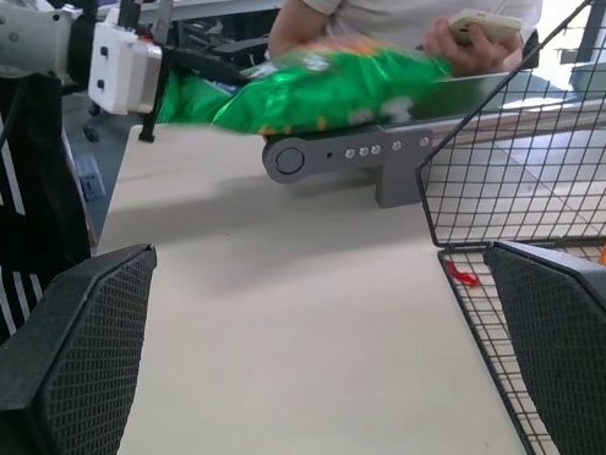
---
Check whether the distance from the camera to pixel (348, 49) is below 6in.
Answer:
Nope.
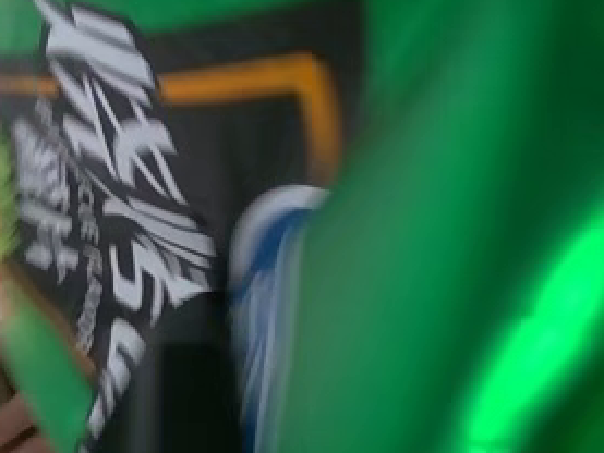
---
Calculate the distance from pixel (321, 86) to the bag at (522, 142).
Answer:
0.7in.
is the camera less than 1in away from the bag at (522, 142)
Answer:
Nope.
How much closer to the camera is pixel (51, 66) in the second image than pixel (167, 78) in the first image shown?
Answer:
7.7in.
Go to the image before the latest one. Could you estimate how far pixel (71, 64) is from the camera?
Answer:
12.5in.
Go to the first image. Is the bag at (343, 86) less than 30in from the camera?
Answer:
Yep.
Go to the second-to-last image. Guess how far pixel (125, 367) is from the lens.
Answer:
3.1in.
